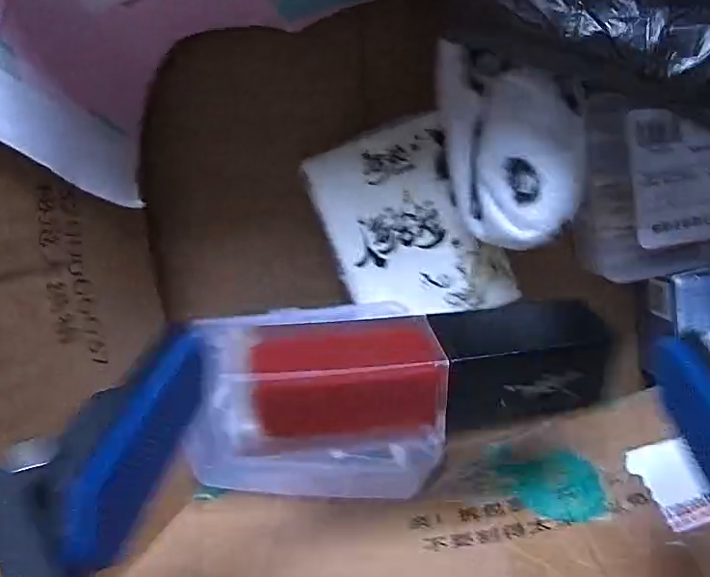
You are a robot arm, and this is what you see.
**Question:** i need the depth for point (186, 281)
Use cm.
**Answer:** 18.6 cm.

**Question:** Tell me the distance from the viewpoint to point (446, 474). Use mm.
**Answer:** 167 mm.

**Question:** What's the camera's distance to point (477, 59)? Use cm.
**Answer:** Approximately 14.2 cm.

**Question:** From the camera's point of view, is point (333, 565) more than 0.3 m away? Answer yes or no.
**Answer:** no

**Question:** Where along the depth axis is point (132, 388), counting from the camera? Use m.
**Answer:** I'd estimate 0.099 m.

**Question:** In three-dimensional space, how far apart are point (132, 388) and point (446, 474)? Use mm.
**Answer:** Estimated: 100 mm.

